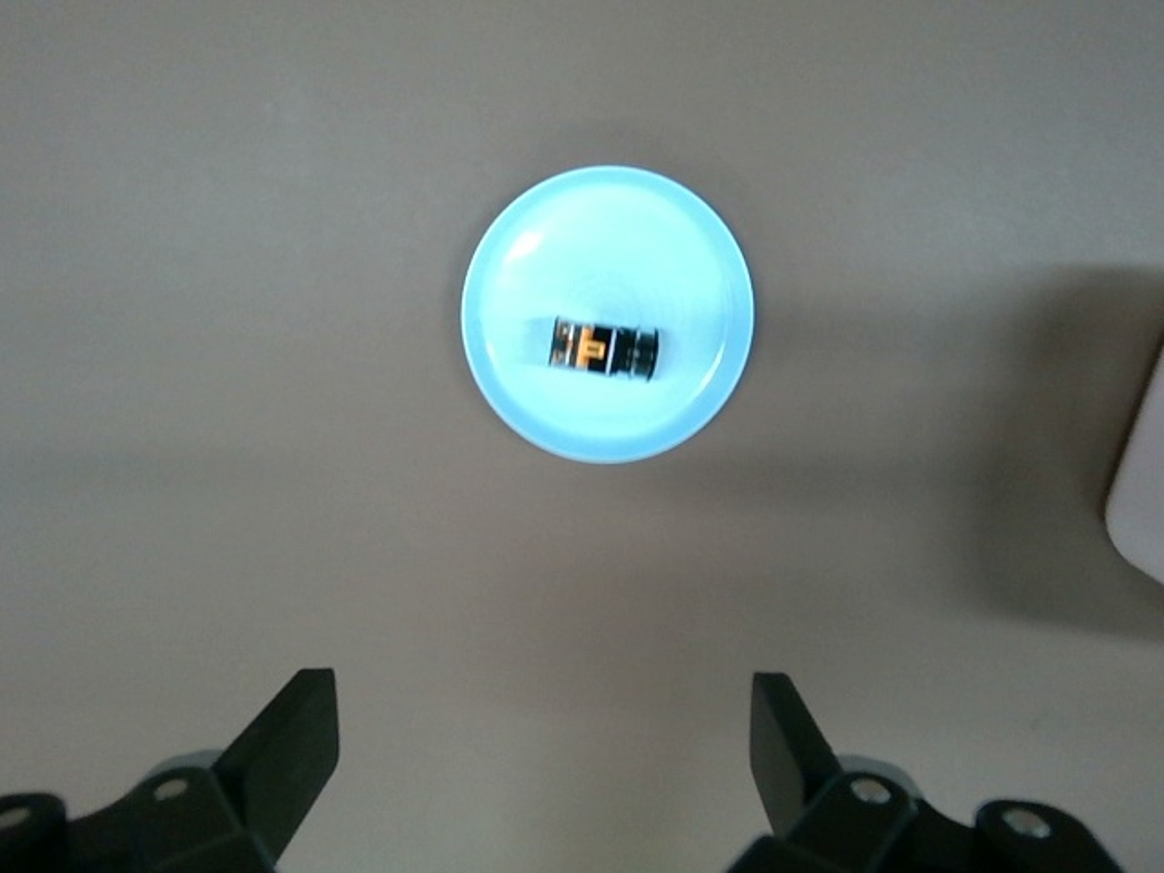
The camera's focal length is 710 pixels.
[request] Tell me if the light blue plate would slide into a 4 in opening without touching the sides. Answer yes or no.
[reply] no
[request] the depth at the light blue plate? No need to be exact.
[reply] About 18 in from the camera.
